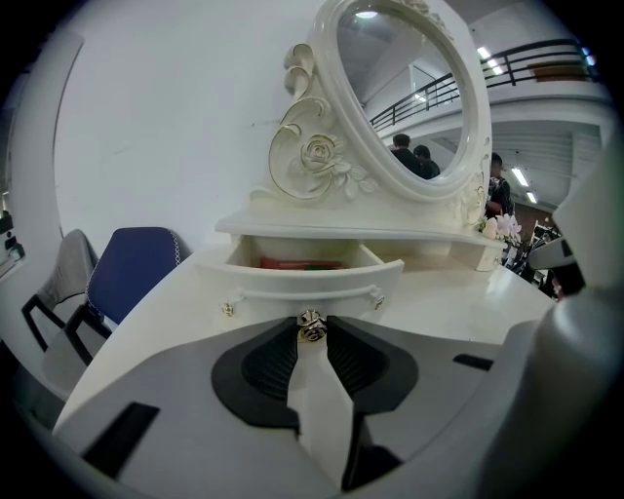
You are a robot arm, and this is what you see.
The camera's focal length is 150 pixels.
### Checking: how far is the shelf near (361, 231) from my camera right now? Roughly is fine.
about 15 centimeters

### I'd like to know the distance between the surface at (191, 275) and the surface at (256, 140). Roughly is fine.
about 26 centimeters

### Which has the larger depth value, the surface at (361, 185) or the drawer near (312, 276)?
the surface at (361, 185)

